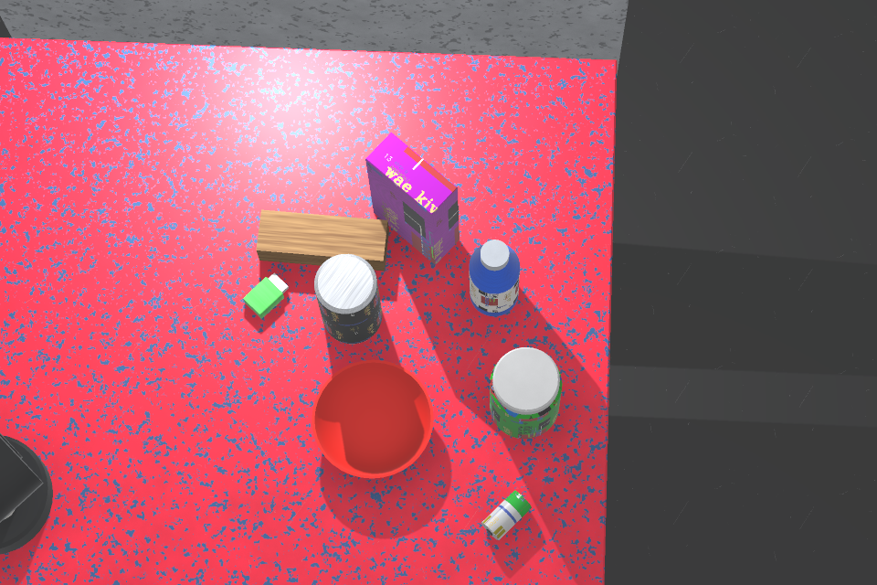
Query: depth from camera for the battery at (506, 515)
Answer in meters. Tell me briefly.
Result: 2.11 metres.
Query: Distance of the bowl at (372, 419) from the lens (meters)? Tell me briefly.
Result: Estimated at 2.16 metres.
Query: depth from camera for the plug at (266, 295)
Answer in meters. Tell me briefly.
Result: 2.20 metres from the camera.
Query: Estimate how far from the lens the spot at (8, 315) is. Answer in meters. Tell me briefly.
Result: Roughly 2.21 metres.
